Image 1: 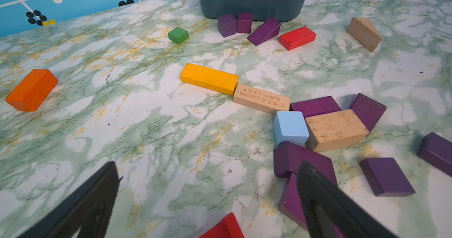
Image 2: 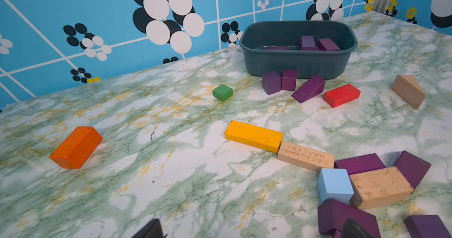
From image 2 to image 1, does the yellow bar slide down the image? no
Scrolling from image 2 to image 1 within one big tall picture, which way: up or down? down
